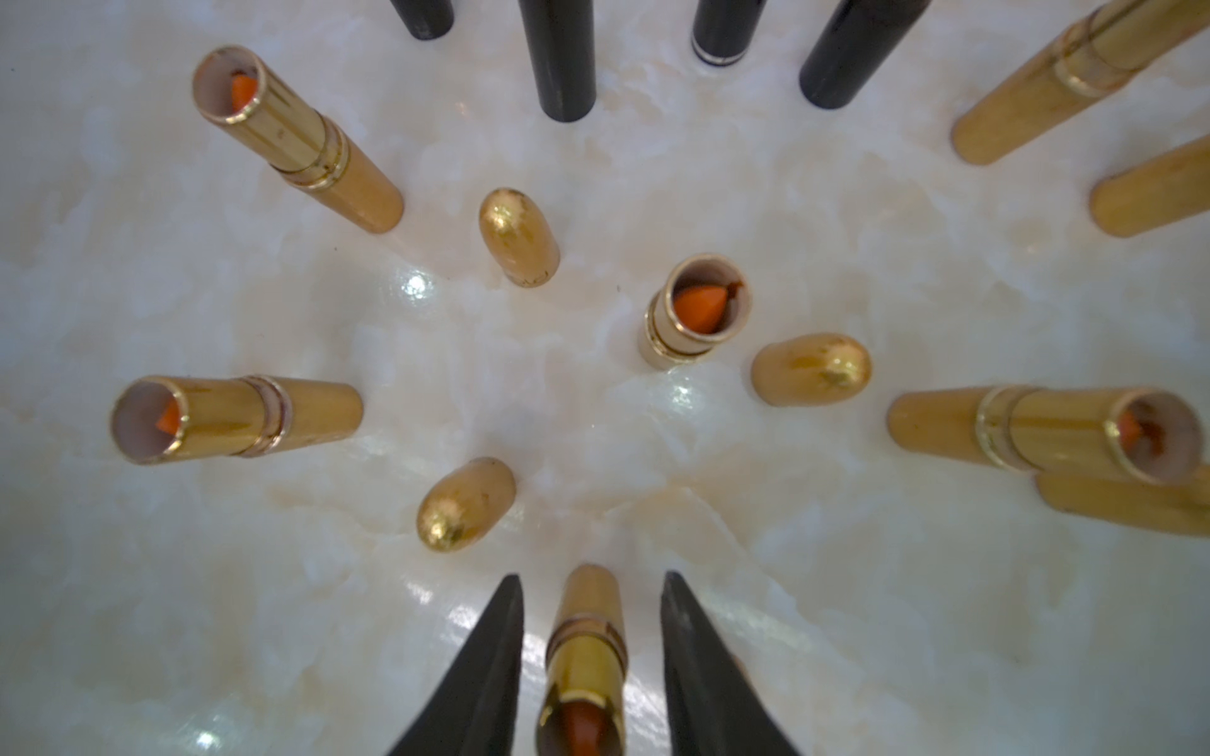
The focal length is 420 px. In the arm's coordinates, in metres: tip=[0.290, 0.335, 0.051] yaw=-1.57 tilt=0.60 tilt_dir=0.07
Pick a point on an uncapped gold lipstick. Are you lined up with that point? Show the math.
Uncapped gold lipstick: pixel (587, 646)
Spot straight below the gripper: (594, 595)
Offset right in the image ≈ -0.001 m
Offset up in the image ≈ -0.005 m
Image right, in the arm's axes = (cos(yaw), sin(yaw)) = (cos(-1.57), sin(-1.57)) = (0.001, -1.000)
Image up, in the arm's axes = (-sin(yaw), cos(yaw)) = (1.000, 0.001)
Move = offset right × image right + offset up × image up = -0.001 × (0.001, -1.000) + (-0.005) × (1.000, 0.001) = (-0.005, 0.001) m
Goal = tip + move = (0.290, 0.335) + (-0.005, 0.001) = (0.285, 0.336) m
Length of the move = √((-0.005)² + 0.001²) = 0.005 m
Lined up (within 0.02 m)? 0.005 < 0.02, so yes
